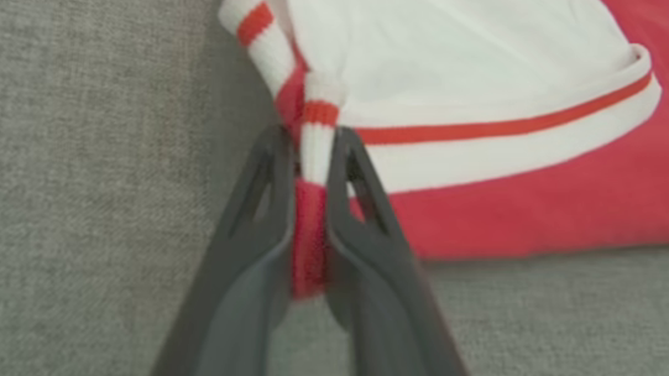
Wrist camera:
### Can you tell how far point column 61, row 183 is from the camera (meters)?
0.121 m or so.

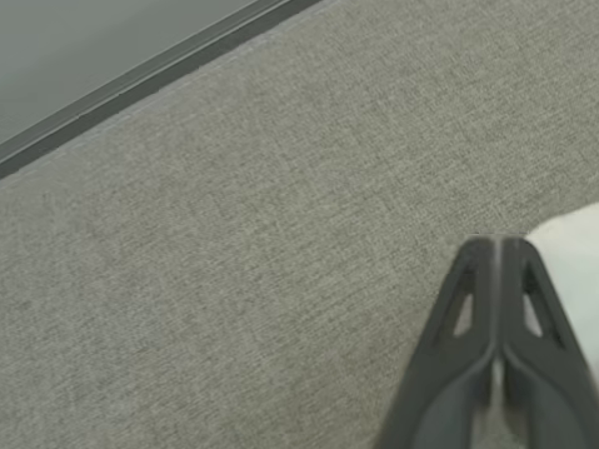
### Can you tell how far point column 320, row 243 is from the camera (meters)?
0.196 m or so.

